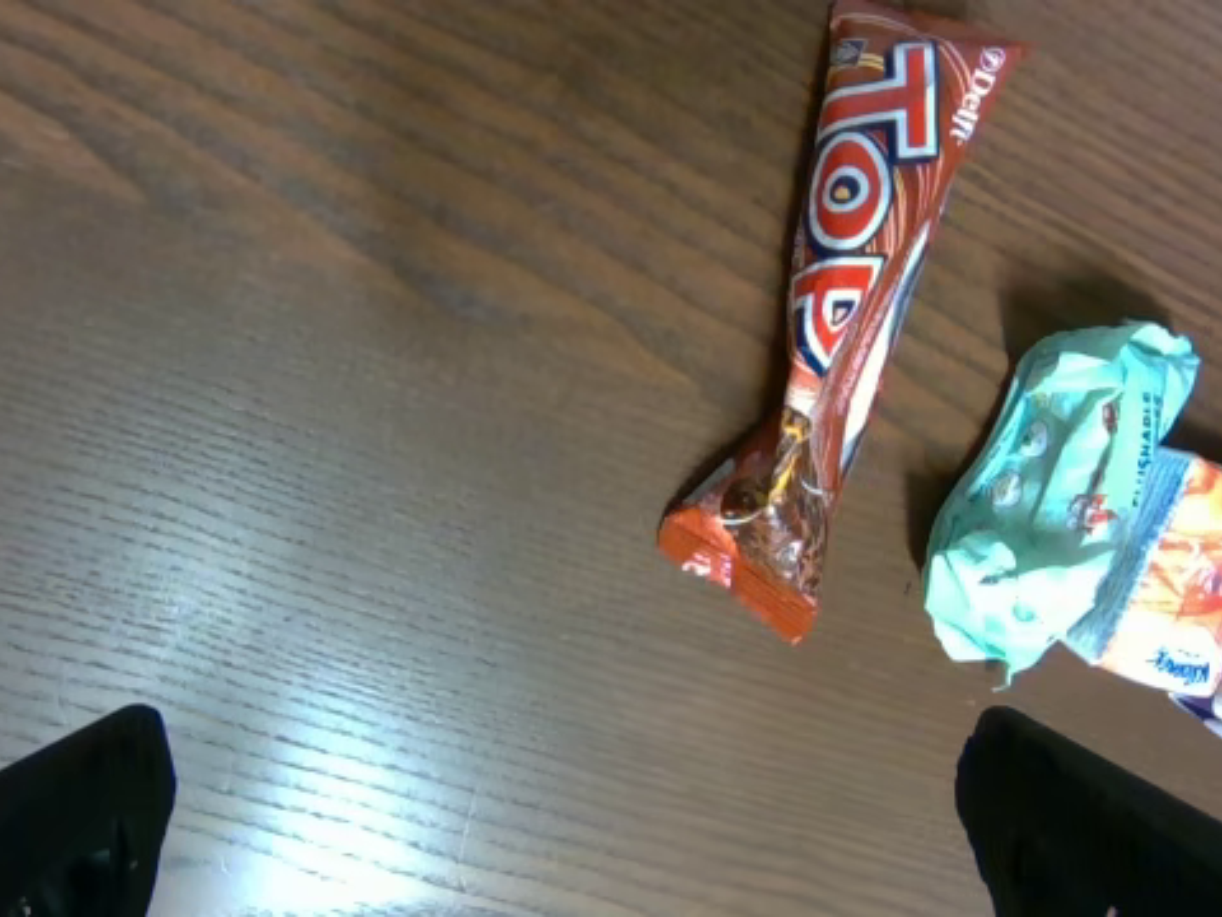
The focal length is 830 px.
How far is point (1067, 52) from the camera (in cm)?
25.1
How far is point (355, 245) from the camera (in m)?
0.23
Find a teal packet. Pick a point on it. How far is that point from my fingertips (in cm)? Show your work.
Where the fingertips would meet: pixel (556, 753), depth ≈ 9.5 cm
Teal packet: pixel (1029, 531), depth ≈ 24.2 cm
Ahead = object depth - fingertip depth = 24.2 - 9.5 = 14.7 cm
Right of the fingertips ≈ 13.8 cm
Down from the fingertips ≈ -1.3 cm
Straight-line distance = √(ahead² + right² + down²) = √(14.7² + 13.8² + (-1.3)²) = 20.2 cm
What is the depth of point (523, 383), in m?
0.24
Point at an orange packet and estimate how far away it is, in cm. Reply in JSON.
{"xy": [917, 75], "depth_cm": 21.5}
